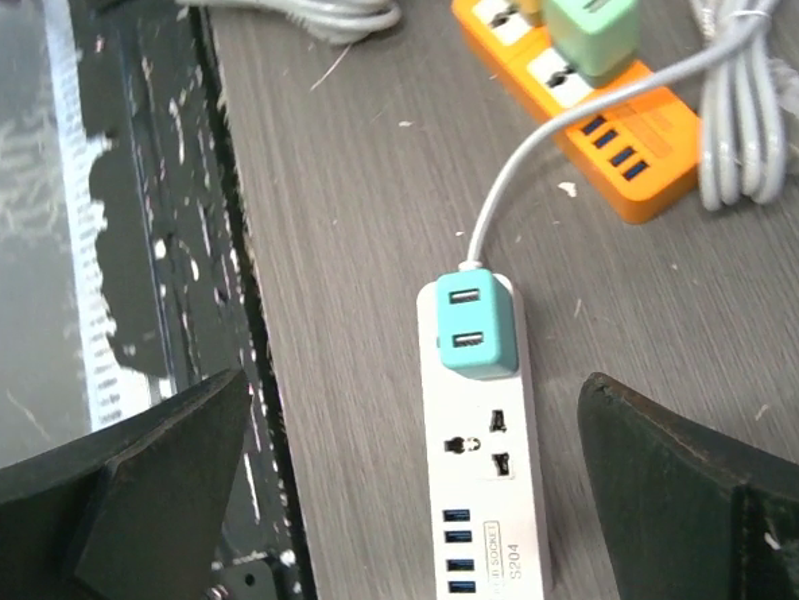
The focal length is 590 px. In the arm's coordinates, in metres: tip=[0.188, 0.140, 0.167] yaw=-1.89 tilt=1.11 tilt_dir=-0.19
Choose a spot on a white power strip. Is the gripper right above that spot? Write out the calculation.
White power strip: at (484, 482)
Spot straight below the gripper: (483, 411)
Offset right in the image ≈ -0.001 m
Offset up in the image ≈ -0.032 m
Image right, in the arm's axes = (cos(yaw), sin(yaw)) = (cos(-1.89), sin(-1.89)) = (-0.314, -0.949)
Image up, in the arm's axes = (-sin(yaw), cos(yaw)) = (0.949, -0.314)
Move = offset right × image right + offset up × image up = -0.001 × (-0.314, -0.949) + (-0.032) × (0.949, -0.314) = (-0.030, 0.011) m
Target = tip + move = (0.188, 0.140) + (-0.030, 0.011) = (0.158, 0.151) m
Distance to move = √((-0.030)² + 0.011²) = 0.032 m
Lined up (within 0.02 m)? 0.032 ≥ 0.02, so no
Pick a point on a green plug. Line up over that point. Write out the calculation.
Green plug: at (592, 14)
Spot straight below the gripper: (483, 411)
Offset right in the image ≈ 0.058 m
Offset up in the image ≈ 0.160 m
Image right, in the arm's axes = (cos(yaw), sin(yaw)) = (cos(-1.89), sin(-1.89)) = (-0.314, -0.949)
Image up, in the arm's axes = (-sin(yaw), cos(yaw)) = (0.949, -0.314)
Move = offset right × image right + offset up × image up = 0.058 × (-0.314, -0.949) + 0.160 × (0.949, -0.314) = (0.134, -0.105) m
Target = tip + move = (0.188, 0.140) + (0.134, -0.105) = (0.322, 0.035) m
Distance to move = √(0.134² + (-0.105)²) = 0.170 m
Already lined up (within 0.02 m)? 0.170 ≥ 0.02, so no
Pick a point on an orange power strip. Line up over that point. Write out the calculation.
Orange power strip: at (631, 146)
Spot straight below the gripper: (483, 411)
Offset right in the image ≈ 0.073 m
Offset up in the image ≈ 0.122 m
Image right, in the arm's axes = (cos(yaw), sin(yaw)) = (cos(-1.89), sin(-1.89)) = (-0.314, -0.949)
Image up, in the arm's axes = (-sin(yaw), cos(yaw)) = (0.949, -0.314)
Move = offset right × image right + offset up × image up = 0.073 × (-0.314, -0.949) + 0.122 × (0.949, -0.314) = (0.093, -0.108) m
Target = tip + move = (0.188, 0.140) + (0.093, -0.108) = (0.281, 0.032) m
Distance to move = √(0.093² + (-0.108)²) = 0.143 m
Already lined up (within 0.02 m)? 0.143 ≥ 0.02, so no
